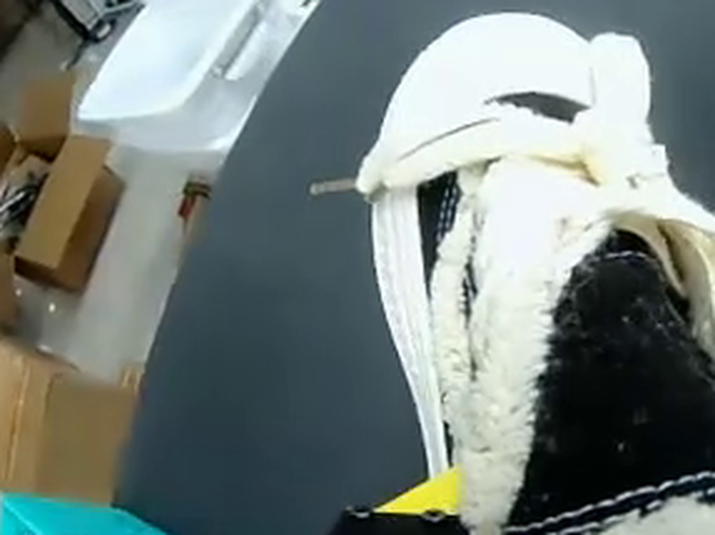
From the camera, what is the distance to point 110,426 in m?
0.75

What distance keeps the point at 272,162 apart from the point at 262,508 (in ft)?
1.02

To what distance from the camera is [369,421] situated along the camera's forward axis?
0.36 m

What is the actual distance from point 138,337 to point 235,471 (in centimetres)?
132.0

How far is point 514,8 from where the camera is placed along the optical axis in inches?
18.73

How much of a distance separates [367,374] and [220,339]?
145mm

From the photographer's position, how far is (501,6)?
483 mm

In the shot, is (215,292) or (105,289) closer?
(215,292)

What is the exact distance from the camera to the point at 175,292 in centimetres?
49.1

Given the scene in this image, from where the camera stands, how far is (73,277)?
5.628ft

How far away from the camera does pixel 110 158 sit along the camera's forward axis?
2.04 meters

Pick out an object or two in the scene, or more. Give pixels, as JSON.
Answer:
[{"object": "shoe", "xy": [571, 312]}]

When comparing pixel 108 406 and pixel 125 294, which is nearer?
pixel 108 406

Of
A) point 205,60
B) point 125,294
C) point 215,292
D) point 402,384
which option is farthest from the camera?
point 125,294

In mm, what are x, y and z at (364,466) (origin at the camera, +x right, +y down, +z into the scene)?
(0, 138, 350)

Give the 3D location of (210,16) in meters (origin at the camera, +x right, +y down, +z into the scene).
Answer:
(-0.294, -0.448, 0.867)

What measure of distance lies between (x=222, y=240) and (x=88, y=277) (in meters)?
1.58

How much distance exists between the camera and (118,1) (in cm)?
270.5
